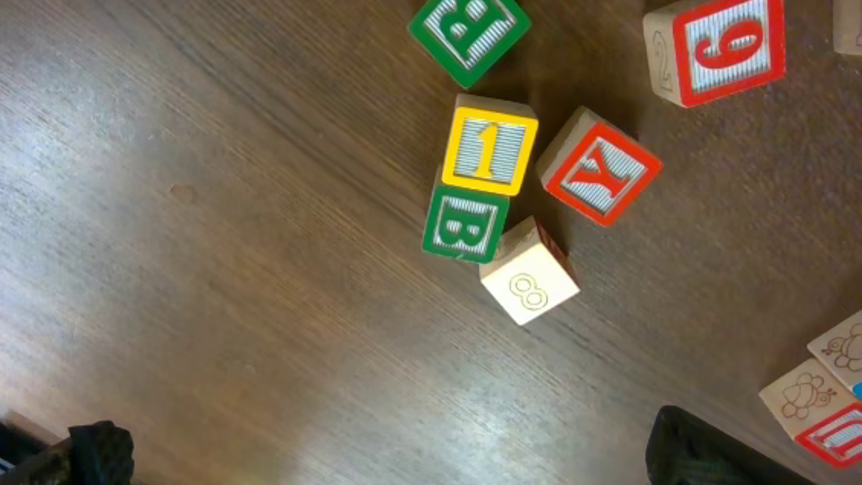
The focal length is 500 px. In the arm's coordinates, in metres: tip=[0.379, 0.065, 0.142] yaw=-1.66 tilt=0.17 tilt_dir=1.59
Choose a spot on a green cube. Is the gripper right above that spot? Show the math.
Green cube: at (467, 212)
Where the gripper would land: (422, 220)
Error right in the image ≈ 0.019 m
Error up in the image ≈ 0.006 m
Image right, in the arm's axes = (cos(yaw), sin(yaw)) = (cos(-1.66), sin(-1.66)) = (-0.089, -0.996)
Image up, in the arm's axes = (-sin(yaw), cos(yaw)) = (0.996, -0.089)
Move = error right · image right + error up · image up = 0.019 · (-0.089, -0.996) + 0.006 · (0.996, -0.089) = (0.004, -0.019) m
New position = tip + move = (0.379, 0.065) + (0.004, -0.019) = (0.383, 0.046) m
Length of the move = √(0.004² + (-0.019)²) = 0.019 m
Lined up (within 0.02 m)? 0.019 < 0.02, so yes
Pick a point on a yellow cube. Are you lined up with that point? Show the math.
Yellow cube: at (493, 124)
Where the gripper would land: (422, 220)
Error right in the image ≈ 0.025 m
Error up in the image ≈ 0.040 m
Image right, in the arm's axes = (cos(yaw), sin(yaw)) = (cos(-1.66), sin(-1.66)) = (-0.089, -0.996)
Image up, in the arm's axes = (-sin(yaw), cos(yaw)) = (0.996, -0.089)
Move = error right · image right + error up · image up = 0.025 · (-0.089, -0.996) + 0.040 · (0.996, -0.089) = (0.038, -0.028) m
New position = tip + move = (0.379, 0.065) + (0.038, -0.028) = (0.417, 0.037) m
Length of the move = √(0.038² + (-0.028)²) = 0.047 m
Lined up (within 0.02 m)? 0.047 ≥ 0.02, so no
